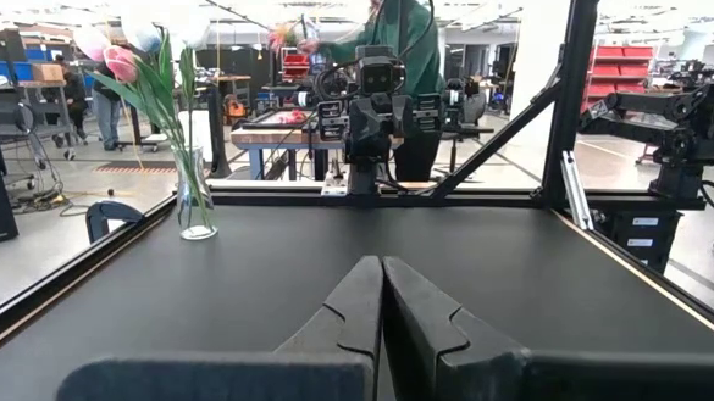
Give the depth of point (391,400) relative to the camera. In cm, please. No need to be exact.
Approximately 31 cm
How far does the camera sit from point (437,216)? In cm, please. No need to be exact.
Approximately 70 cm
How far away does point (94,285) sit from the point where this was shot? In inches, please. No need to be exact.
Approximately 18 in
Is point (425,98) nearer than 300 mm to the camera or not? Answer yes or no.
No
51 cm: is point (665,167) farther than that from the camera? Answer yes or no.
Yes
